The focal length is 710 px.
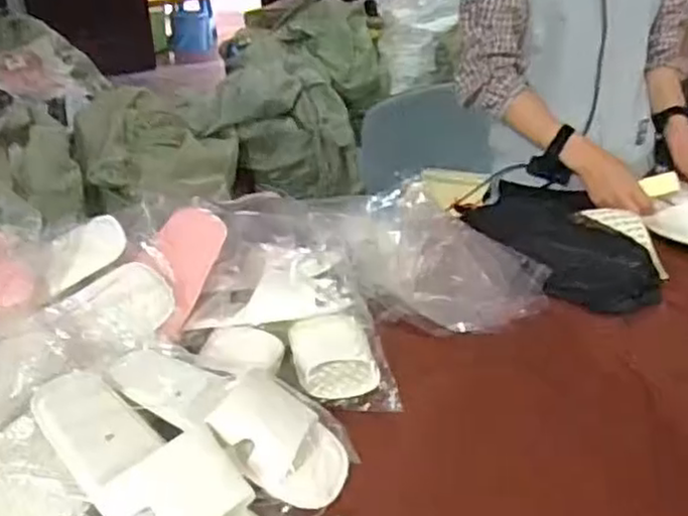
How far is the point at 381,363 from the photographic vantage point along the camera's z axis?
0.86 metres

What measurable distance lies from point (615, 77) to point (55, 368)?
3.342 feet

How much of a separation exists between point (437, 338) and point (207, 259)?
315 millimetres

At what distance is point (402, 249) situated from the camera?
0.89m

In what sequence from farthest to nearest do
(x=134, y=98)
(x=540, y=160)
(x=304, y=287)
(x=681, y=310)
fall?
(x=134, y=98) → (x=540, y=160) → (x=681, y=310) → (x=304, y=287)

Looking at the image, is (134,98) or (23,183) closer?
(23,183)

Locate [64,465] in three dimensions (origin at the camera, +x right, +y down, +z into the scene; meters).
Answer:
(-0.257, 0.191, 0.631)

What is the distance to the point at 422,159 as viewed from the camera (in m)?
1.91

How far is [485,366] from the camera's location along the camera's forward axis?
0.88m

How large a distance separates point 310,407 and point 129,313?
0.24 m

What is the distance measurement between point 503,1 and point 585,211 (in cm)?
37.0

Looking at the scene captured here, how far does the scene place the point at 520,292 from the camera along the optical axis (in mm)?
954

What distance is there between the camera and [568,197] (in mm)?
1255

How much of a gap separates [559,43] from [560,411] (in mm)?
670

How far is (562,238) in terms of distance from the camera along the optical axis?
1.10 metres

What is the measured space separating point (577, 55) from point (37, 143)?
4.743ft

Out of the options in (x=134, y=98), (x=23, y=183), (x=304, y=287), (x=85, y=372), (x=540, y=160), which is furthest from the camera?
(x=134, y=98)

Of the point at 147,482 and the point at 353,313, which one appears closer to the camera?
the point at 147,482

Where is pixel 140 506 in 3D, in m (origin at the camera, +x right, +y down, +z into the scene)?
(-0.180, 0.220, 0.610)

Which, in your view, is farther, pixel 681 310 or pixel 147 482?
pixel 681 310

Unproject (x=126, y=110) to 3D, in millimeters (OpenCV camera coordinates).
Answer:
(-701, -474, 2260)

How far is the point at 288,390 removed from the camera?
743 mm

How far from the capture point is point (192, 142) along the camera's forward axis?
81.00 inches
